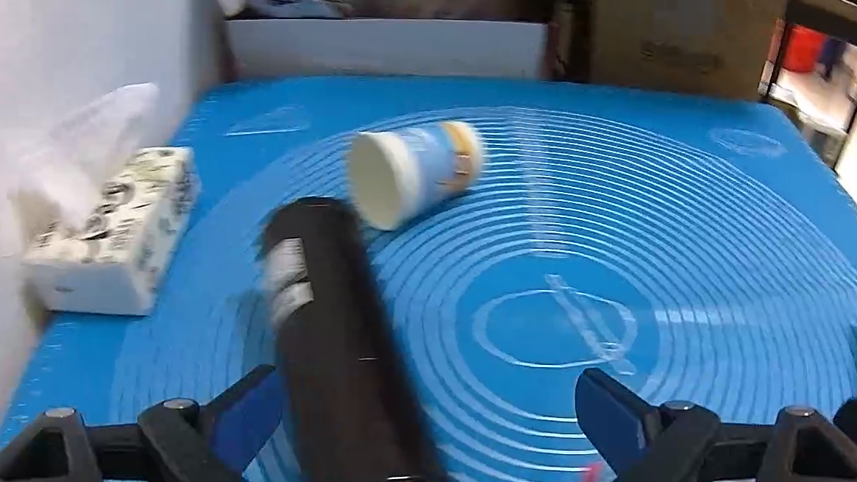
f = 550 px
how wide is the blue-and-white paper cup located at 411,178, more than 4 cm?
Yes.
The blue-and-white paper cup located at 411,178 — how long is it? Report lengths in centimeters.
10.0 cm.
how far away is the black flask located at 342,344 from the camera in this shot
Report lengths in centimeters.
24.2 cm.
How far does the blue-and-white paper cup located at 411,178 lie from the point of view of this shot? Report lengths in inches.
14.2 in.
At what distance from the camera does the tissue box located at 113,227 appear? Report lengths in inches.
12.4 in.
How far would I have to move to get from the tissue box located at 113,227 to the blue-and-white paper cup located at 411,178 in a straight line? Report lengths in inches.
7.9 in.
